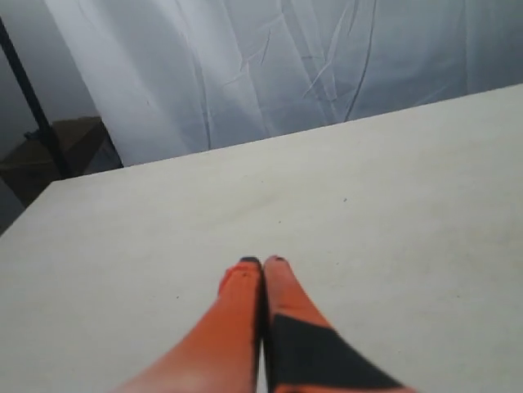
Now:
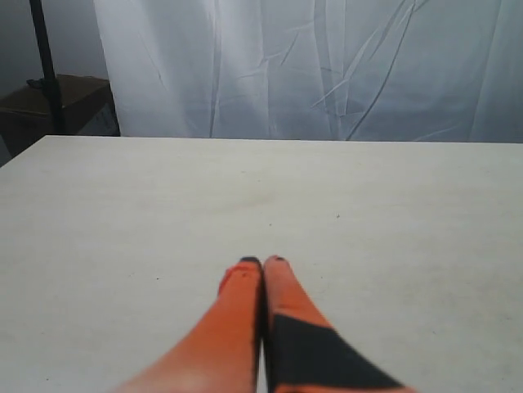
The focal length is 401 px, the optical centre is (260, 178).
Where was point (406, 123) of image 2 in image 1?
[399, 91]
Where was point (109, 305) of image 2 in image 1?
[134, 335]
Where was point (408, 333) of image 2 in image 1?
[431, 302]
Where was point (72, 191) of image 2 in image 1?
[84, 231]
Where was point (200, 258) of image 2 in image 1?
[215, 270]
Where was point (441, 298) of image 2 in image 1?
[460, 260]
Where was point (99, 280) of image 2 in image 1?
[121, 312]
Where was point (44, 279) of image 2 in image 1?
[70, 322]
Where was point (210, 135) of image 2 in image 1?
[209, 147]
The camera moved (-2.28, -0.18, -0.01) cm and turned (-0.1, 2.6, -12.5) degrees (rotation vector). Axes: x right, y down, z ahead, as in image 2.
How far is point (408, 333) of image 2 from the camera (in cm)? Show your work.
Same point in image 1: (431, 302)
Lens distortion: small
Without the rotation = (431, 302) rotated by (0.1, -2.6, 12.5) degrees = (380, 331)
Disparity in x = 380 − 408 = -28 px
Pixels from centre = 380 − 260 = 120 px
Depth = (focal length × move right − pixels from centre × move ahead) ÷ disparity = (401 × (-2.28) − 120 × (-0.01)) ÷ (-28) = (-914.28 − (-1.2)) ÷ (-28) = -913.08 ÷ (-28) = 32.6 cm
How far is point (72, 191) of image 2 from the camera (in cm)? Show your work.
Same point in image 1: (84, 231)
Lens distortion: small
Without the rotation = (84, 231) rotated by (0.1, -2.6, 12.5) degrees = (55, 189)
Disparity in x = 55 − 72 = -17 px
Pixels from centre = 55 − 260 = -205 px
Depth = (focal length × move right − pixels from centre × move ahead) ÷ disparity = (401 × (-2.28) − (-205) × (-0.01)) ÷ (-17) = (-914.28 − 2.05) ÷ (-17) = -916.33 ÷ (-17) = 53.9 cm
